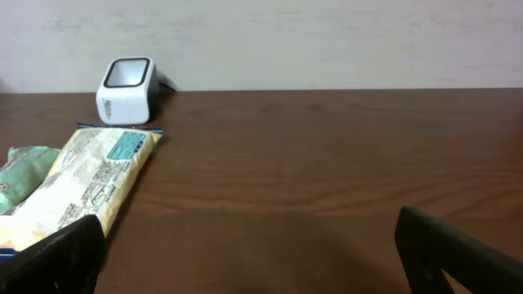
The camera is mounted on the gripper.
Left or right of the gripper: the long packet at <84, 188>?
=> left
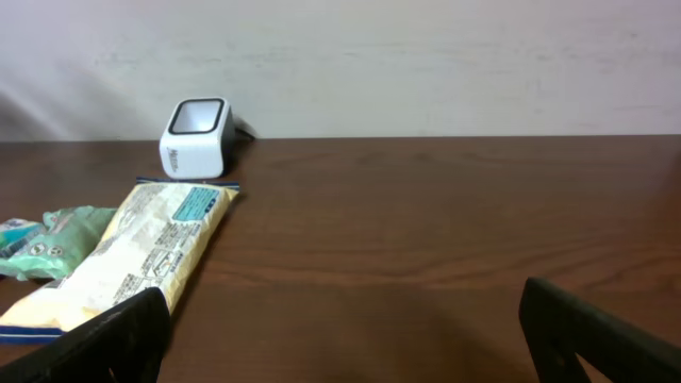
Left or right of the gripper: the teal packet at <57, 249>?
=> left
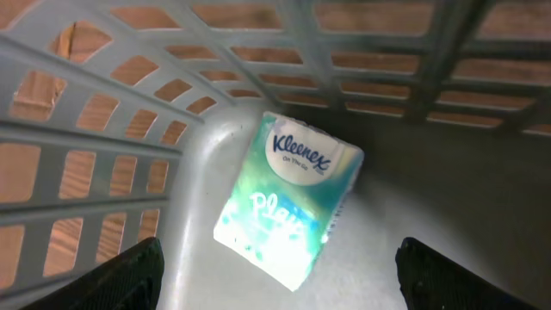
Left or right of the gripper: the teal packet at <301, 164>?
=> right
